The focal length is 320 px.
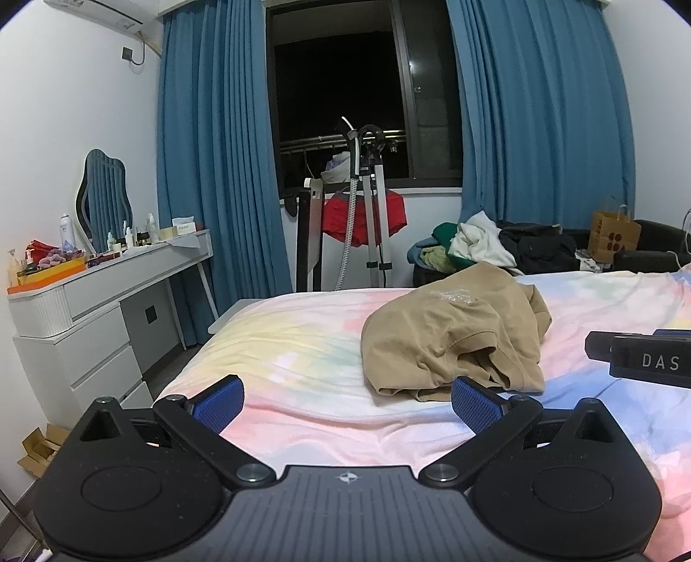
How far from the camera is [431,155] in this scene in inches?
68.77

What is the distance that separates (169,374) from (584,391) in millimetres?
1955

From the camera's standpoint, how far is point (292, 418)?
0.351m

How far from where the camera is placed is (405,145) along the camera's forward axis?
1780mm

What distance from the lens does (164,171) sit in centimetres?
166.8

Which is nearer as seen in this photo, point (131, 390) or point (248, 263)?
point (131, 390)

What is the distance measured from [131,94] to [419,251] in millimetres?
1911

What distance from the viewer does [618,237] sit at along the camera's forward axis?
131.8 cm

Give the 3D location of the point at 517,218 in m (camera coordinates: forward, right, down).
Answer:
(1.626, 0.991, -0.473)

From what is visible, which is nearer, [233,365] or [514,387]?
[514,387]

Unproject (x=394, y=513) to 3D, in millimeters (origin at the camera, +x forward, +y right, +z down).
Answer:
(49, 9, 39)

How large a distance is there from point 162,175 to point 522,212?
220.4 cm

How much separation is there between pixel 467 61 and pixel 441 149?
0.592 metres

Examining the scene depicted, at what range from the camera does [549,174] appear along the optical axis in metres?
1.521

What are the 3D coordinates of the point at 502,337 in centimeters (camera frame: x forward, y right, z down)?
(39.0, 20.8, 4.9)

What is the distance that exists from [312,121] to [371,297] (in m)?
1.659

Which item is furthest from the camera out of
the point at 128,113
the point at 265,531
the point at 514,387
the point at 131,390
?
the point at 128,113

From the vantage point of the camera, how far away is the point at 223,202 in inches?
68.73

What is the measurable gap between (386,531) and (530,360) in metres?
0.420

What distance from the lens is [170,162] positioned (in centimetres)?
165.2

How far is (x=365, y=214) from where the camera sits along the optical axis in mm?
1376

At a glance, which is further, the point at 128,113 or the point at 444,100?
the point at 444,100

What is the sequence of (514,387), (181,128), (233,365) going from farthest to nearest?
(181,128)
(233,365)
(514,387)
